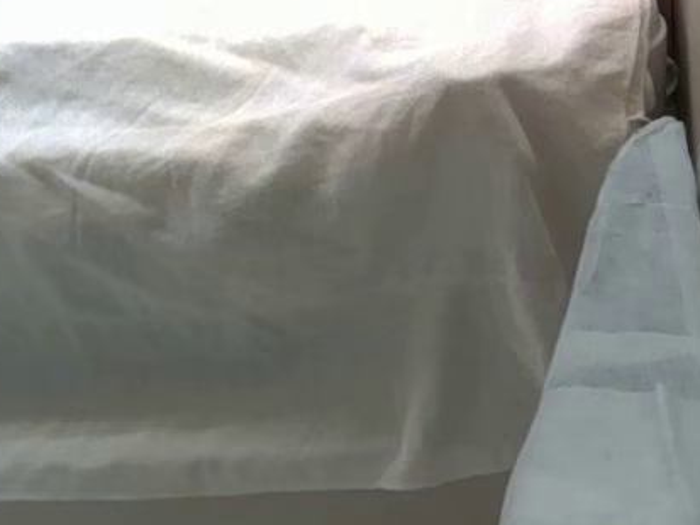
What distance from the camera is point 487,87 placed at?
2.339 feet

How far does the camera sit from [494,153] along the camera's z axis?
0.720 metres

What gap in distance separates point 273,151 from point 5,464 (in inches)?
12.10

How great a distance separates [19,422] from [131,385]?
0.090m

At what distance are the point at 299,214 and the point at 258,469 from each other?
189mm

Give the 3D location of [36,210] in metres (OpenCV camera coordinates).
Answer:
(-0.207, -0.038, 0.829)

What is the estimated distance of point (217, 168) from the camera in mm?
783

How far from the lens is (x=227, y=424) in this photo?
2.748ft

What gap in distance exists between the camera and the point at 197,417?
845 millimetres

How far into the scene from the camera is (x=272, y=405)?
82.7 cm

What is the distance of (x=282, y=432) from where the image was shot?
823mm

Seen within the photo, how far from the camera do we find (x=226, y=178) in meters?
0.781

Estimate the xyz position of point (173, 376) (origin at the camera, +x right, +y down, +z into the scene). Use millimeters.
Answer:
(-119, 81, 847)

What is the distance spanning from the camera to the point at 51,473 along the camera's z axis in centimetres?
86.1

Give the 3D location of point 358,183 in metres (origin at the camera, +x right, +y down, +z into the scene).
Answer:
(0.010, -0.054, 0.753)

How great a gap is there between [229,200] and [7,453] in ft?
0.846
